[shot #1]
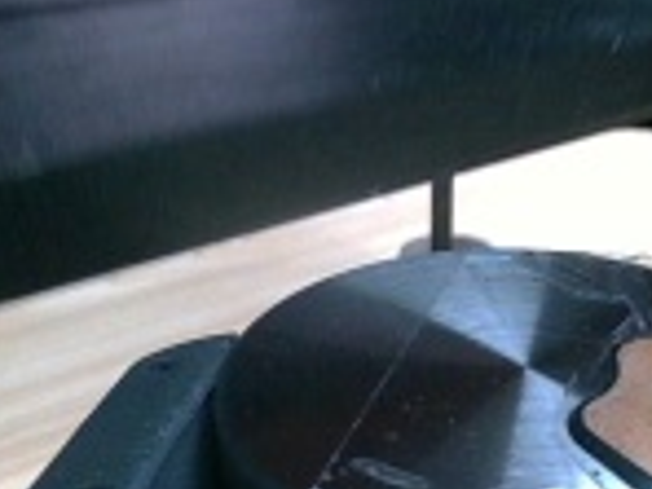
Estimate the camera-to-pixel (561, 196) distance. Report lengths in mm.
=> 448 mm
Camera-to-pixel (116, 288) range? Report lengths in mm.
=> 361 mm
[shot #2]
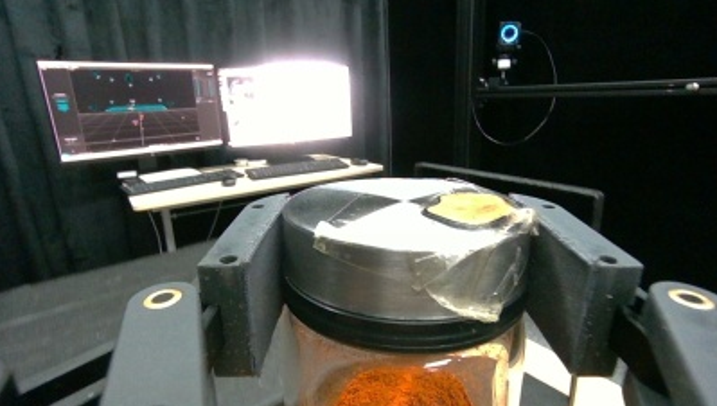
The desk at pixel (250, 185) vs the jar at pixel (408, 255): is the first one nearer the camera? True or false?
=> false
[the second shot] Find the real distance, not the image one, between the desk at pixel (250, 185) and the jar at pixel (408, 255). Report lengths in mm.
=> 1484 mm
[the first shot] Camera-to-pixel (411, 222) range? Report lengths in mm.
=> 421 mm
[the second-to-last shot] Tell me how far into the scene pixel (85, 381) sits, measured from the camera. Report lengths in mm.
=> 298 mm
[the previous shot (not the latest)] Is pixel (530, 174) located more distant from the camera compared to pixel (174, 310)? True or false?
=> true
